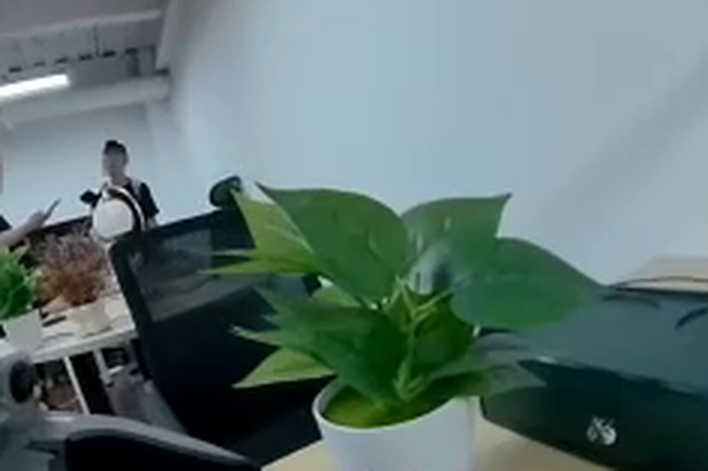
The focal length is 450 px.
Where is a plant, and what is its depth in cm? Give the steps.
Position in the image: (412, 307)
Opposite edges: (404, 420), (411, 207)
Size in the image = √((411 − 404)² + (420 − 207)²) = 213 px
Real size ≈ 11.8 cm
Depth = focal length × real size / size in the image = 450 × 11.8 / 213 = 24.9 cm
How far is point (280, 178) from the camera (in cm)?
189.3
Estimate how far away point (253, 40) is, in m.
1.770
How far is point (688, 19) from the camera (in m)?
0.548
